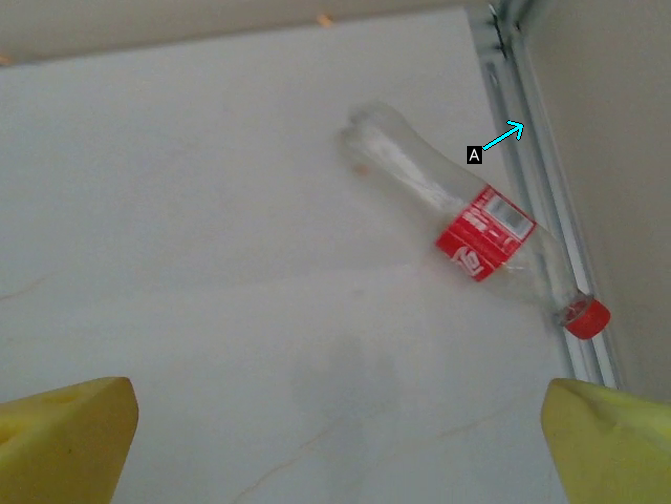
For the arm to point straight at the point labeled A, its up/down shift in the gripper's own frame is 0.5 cm up.
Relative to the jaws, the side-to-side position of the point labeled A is 17.3 cm to the right.
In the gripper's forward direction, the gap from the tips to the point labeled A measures 33.2 cm.
